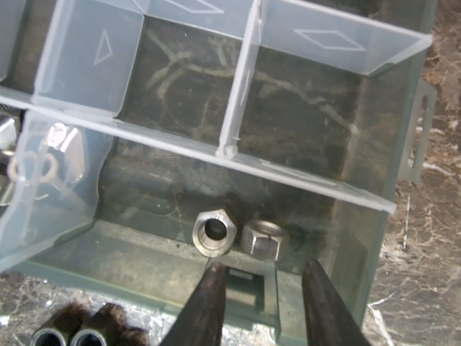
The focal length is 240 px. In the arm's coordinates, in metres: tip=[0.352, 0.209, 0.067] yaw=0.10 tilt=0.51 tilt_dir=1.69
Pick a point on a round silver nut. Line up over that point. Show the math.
Round silver nut: pixel (263, 236)
Going straight down, the gripper lands at: (262, 245)
Error right in the image: about 0.000 m
Error up in the image: about 0.004 m
Image right, in the arm's axes = (cos(yaw), sin(yaw)) = (cos(0.10), sin(0.10)) = (0.995, 0.100)
Image up, in the arm's axes = (-sin(yaw), cos(yaw)) = (-0.100, 0.995)
Move = error right * image right + error up * image up = 0.000 * (0.995, 0.100) + 0.004 * (-0.100, 0.995) = (0.000, 0.004) m
New position = tip + move = (0.352, 0.209) + (0.000, 0.004) = (0.352, 0.213) m
Length of the move = sqrt(0.000^2 + 0.004^2) = 0.004 m
Lined up already (within 0.02 m)? 0.004 < 0.02, so yes
